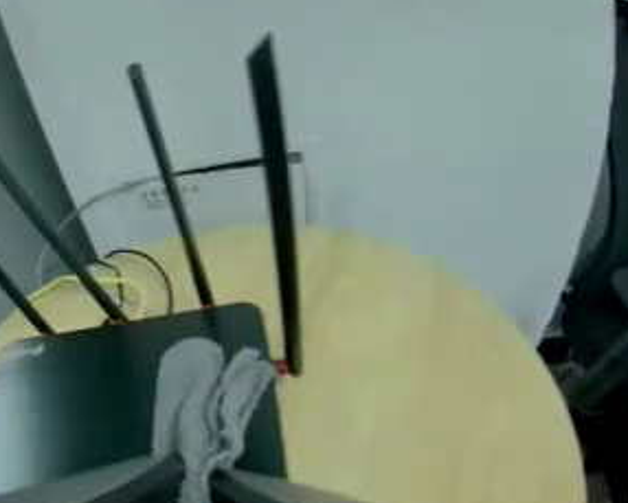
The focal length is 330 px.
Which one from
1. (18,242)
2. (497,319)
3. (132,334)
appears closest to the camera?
(132,334)

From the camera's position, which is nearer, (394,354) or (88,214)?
(394,354)

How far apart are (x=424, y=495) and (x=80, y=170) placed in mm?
616

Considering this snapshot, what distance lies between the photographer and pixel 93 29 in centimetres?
36.2

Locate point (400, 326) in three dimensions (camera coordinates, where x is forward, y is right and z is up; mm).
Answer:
(295, 77, -63)

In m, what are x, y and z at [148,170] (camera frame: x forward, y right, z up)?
(0.477, -0.255, 0.136)

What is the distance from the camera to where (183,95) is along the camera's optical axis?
0.431 meters

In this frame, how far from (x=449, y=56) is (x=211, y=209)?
1.323 ft

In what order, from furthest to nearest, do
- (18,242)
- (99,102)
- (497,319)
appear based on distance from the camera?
(18,242) > (99,102) > (497,319)

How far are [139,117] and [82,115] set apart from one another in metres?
0.101

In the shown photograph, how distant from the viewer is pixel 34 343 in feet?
0.703

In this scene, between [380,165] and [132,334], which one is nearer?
[132,334]

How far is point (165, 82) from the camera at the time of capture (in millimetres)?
418

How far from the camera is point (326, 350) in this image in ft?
0.897

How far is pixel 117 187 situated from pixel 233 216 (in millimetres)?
210

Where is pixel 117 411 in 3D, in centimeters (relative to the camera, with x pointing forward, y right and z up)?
(16.5, -11.7, -10.1)

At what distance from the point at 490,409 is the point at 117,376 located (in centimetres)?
26.3

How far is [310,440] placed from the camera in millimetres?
202

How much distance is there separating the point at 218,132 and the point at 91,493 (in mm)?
477

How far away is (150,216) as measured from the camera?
1.669 feet

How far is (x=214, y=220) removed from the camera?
0.499 metres

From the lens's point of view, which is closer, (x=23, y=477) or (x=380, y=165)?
(x=23, y=477)

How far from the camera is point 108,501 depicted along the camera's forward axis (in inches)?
2.19
